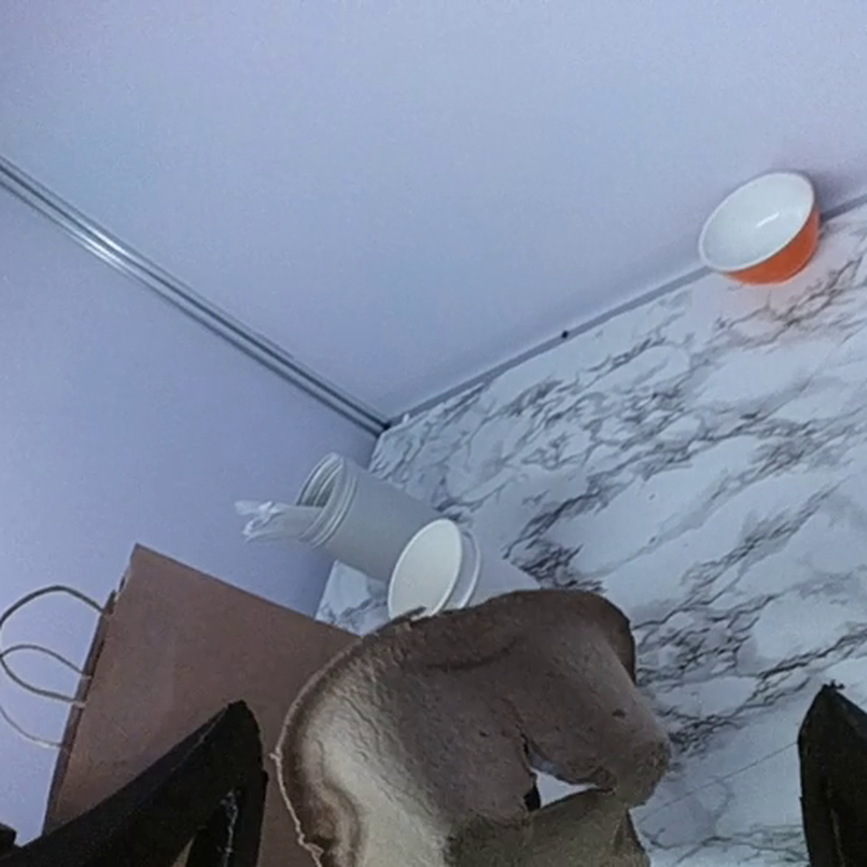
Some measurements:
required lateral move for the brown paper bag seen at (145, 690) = left
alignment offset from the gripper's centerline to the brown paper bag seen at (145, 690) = left: 275 mm, down: 244 mm
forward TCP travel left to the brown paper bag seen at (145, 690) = 187 mm
